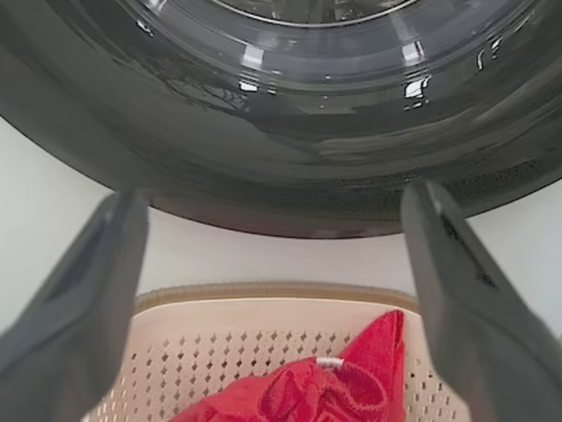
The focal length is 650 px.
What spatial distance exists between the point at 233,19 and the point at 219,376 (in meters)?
0.284

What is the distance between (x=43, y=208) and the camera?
0.440 metres

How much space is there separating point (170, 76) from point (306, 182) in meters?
0.104

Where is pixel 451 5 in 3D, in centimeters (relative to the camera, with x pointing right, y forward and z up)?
(10.1, 36.0, 11.9)

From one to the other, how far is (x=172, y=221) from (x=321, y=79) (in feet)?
0.479

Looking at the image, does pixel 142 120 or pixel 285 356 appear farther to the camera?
pixel 285 356

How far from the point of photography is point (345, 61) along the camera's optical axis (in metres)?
0.388

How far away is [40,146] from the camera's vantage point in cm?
37.1

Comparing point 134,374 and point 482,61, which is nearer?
point 482,61

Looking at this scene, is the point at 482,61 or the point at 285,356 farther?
the point at 285,356

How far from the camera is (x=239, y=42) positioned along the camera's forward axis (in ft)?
1.236

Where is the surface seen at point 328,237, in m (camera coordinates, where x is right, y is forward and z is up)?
(0.031, 0.422, -0.016)

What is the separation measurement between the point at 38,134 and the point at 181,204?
94 millimetres

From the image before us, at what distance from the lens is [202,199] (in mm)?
398

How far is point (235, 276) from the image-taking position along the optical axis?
0.494 metres

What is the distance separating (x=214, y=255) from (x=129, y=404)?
12.2 centimetres

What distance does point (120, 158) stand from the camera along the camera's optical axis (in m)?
0.374

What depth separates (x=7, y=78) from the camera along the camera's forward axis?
1.094ft

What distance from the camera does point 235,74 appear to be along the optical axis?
0.380 meters

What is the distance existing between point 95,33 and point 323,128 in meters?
0.143

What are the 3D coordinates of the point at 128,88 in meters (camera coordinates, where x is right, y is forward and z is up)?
(-0.086, 0.354, 0.068)
